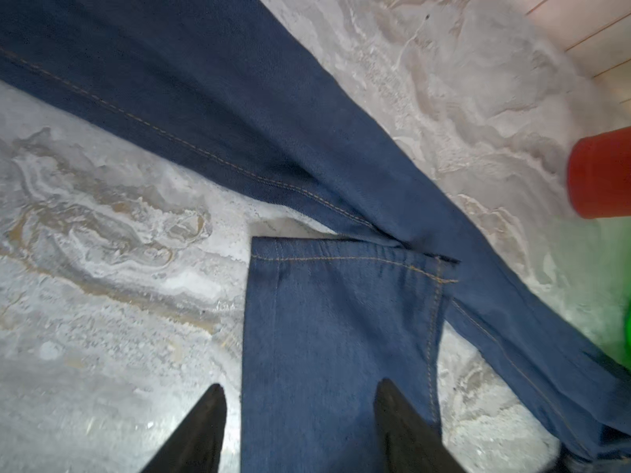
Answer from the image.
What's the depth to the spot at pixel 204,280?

0.171 m

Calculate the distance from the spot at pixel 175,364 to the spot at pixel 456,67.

0.330 m

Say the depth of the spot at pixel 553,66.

0.319 m

